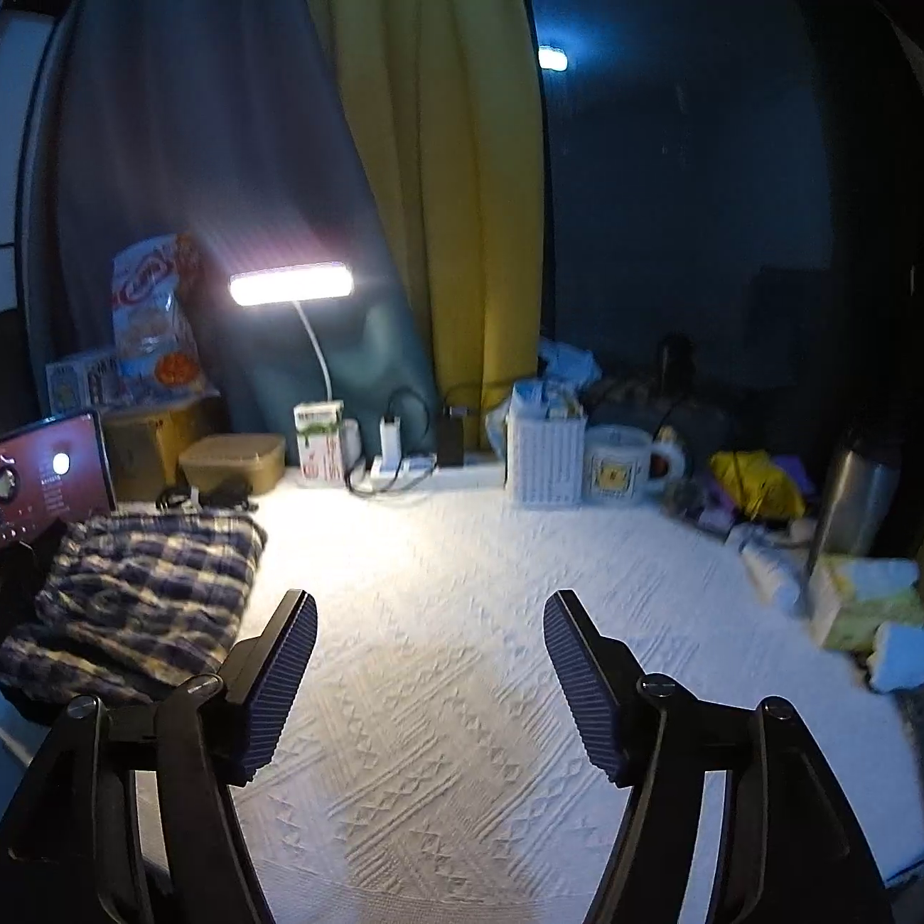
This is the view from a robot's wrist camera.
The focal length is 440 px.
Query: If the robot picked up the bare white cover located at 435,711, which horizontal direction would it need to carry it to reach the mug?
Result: right
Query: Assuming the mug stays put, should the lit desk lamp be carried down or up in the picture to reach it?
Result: down
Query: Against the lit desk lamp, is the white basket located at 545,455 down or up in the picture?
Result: down
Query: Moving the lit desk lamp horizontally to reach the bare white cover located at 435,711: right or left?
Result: right
